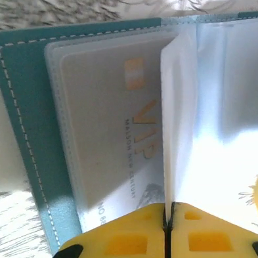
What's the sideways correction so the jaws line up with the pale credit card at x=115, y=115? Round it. Just about 2 centimetres to the left.
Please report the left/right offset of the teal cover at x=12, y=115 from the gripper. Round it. It comes to 5 centimetres to the left.
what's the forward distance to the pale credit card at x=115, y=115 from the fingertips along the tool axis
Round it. Still 2 centimetres.
